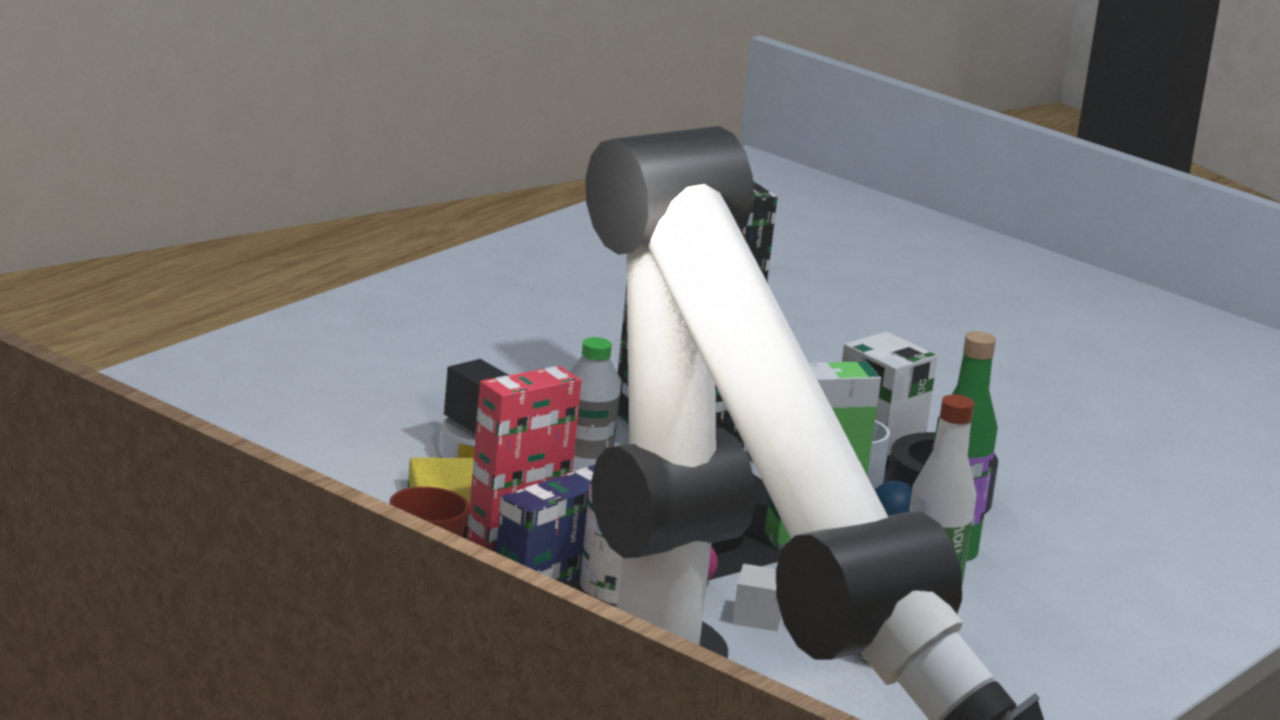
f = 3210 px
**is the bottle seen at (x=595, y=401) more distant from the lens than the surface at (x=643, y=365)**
yes

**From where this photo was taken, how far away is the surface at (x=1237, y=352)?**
3.77 m

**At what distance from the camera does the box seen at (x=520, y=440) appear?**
3.05 m

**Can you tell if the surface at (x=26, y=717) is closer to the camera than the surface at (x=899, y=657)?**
no

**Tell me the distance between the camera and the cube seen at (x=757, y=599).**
3.01 m

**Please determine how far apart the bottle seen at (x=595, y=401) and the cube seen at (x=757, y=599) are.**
0.35 m

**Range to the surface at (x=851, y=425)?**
3.14 m

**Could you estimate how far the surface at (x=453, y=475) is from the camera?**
3.19 m

